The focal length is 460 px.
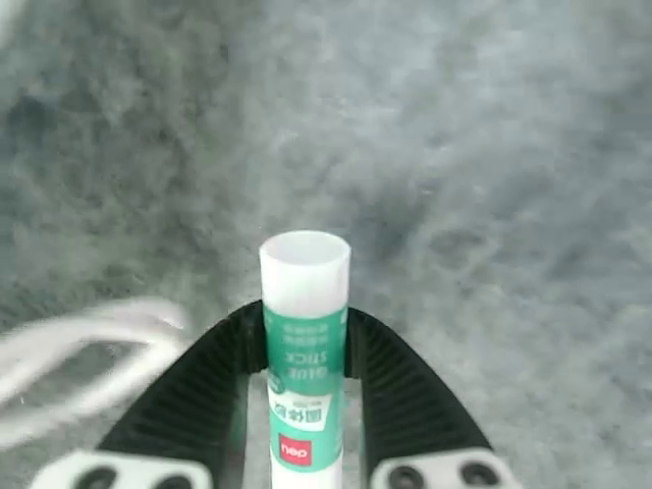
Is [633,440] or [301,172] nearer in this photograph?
[301,172]

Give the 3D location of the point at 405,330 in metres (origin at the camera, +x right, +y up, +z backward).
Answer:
(0.023, -0.028, -0.148)

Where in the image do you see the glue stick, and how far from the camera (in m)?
(304, 273), 0.108 m

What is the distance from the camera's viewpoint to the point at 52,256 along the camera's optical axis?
0.140 m

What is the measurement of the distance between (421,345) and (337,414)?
0.124 feet

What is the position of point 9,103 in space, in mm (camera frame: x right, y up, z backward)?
(-87, 38, -122)

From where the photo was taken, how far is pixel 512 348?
14.9cm

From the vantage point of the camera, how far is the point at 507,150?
12.5cm

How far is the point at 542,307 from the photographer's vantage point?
0.472 feet

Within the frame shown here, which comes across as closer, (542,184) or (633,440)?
(542,184)

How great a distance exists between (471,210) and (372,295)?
39 mm

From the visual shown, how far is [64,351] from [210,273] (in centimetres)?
6.0

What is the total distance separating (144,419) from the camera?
0.087 m

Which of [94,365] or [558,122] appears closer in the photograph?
[558,122]

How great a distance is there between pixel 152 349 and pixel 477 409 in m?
0.113

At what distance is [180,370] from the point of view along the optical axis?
102mm

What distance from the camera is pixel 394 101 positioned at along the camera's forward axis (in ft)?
0.397

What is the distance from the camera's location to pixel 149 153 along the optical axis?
127 mm
